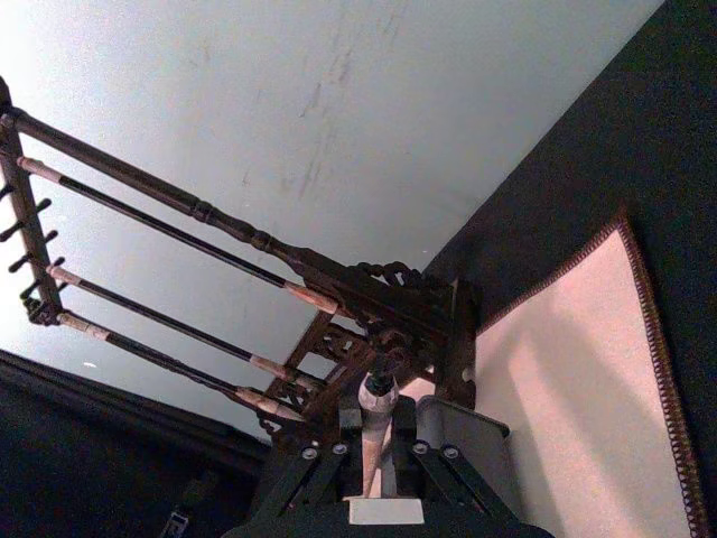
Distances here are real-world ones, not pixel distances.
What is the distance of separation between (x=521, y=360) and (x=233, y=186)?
35.6cm

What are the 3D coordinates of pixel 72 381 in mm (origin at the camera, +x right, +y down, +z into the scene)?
(-679, 269, 1046)

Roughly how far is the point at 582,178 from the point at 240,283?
46.4 cm

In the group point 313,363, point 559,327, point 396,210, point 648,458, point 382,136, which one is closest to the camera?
point 648,458

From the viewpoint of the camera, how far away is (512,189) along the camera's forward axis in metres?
0.365

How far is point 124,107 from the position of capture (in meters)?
0.432

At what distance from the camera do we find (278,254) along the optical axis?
28.4 centimetres

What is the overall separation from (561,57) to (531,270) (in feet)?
0.514

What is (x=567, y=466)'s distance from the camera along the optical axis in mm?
184

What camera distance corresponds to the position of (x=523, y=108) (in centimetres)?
34.4

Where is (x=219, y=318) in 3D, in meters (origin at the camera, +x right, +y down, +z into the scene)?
(-0.219, 0.079, 0.706)

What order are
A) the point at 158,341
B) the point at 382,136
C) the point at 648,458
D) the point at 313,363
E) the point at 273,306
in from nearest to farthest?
the point at 648,458 → the point at 382,136 → the point at 273,306 → the point at 313,363 → the point at 158,341

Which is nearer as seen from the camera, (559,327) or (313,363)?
(559,327)

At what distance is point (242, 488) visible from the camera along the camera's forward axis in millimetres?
1052

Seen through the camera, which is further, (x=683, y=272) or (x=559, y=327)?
(x=559, y=327)

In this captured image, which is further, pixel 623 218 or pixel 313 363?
pixel 313 363

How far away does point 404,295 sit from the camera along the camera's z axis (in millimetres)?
305

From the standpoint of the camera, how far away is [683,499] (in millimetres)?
135

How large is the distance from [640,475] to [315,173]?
1.190ft

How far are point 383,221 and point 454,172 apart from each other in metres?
0.098

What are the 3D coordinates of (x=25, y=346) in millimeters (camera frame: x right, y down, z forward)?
(-764, 179, 1009)

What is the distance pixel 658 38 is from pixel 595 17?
0.156 ft

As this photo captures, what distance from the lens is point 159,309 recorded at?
724 mm
